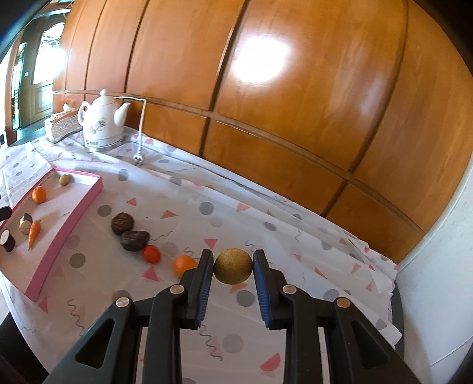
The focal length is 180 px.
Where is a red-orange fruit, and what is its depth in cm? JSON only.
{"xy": [151, 254], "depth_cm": 25.3}
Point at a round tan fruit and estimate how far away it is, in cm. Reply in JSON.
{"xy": [233, 266], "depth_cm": 11.4}
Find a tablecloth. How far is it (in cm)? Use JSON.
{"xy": [296, 236], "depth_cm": 37.1}
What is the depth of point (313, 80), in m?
0.303
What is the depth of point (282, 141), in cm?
41.0
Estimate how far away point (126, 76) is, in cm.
44.9
